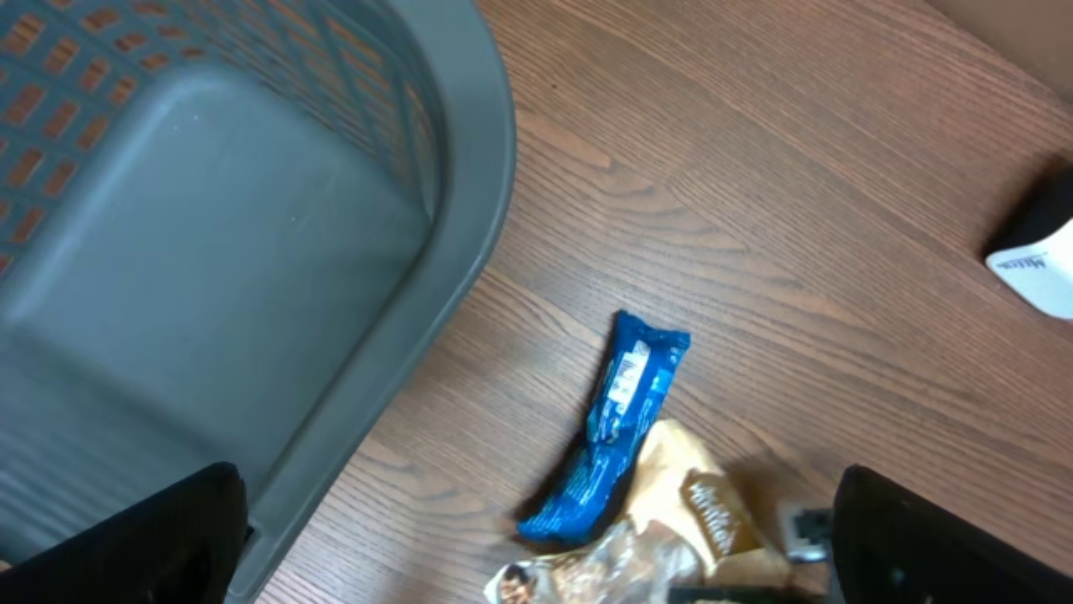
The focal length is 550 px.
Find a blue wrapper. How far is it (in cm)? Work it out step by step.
Location: (649, 349)
Edge pixels: (555, 540), (653, 329)
Size in the image = sqrt((653 - 555)**2 + (540 - 329)**2) = 233 px
True size ~ 18.2 cm
Depth = focal length * true size / size in the image = 550 * 18.2 / 233 = 43.0 cm
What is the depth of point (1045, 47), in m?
0.436
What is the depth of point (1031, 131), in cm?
45.9
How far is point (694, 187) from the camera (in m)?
0.438
